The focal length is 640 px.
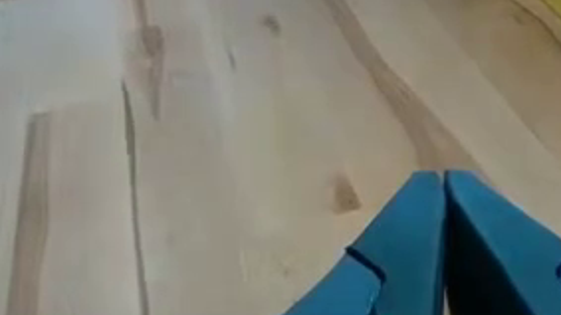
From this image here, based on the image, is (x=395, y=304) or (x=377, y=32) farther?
(x=377, y=32)

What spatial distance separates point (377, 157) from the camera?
0.284m

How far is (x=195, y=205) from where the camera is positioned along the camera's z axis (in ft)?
0.906

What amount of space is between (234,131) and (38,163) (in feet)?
0.280

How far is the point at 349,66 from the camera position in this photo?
0.338 meters

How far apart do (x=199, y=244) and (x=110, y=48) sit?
0.523 ft

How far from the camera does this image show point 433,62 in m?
0.334

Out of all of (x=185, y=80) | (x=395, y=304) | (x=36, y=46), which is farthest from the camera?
(x=36, y=46)

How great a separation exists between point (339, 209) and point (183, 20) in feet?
0.587

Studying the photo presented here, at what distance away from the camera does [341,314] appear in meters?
0.063

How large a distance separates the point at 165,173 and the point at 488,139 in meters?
0.143

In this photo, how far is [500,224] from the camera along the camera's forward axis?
8.2 cm

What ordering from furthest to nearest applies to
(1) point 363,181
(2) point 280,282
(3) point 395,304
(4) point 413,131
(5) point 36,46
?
(5) point 36,46
(4) point 413,131
(1) point 363,181
(2) point 280,282
(3) point 395,304

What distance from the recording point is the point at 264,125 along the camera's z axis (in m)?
0.309

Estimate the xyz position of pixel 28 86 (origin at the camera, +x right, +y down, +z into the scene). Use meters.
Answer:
(-0.125, -0.037, 0.351)

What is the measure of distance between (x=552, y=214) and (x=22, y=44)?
298 millimetres

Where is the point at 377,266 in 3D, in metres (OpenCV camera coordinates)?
(0.011, 0.012, 0.072)

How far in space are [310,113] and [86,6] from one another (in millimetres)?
179

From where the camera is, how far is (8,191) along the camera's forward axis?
294 mm

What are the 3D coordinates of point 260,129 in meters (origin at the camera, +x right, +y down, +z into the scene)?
(-0.008, -0.013, 0.306)

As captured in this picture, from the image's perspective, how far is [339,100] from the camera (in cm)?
31.7

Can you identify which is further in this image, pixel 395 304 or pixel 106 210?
pixel 106 210

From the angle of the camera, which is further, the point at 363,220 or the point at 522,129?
the point at 522,129
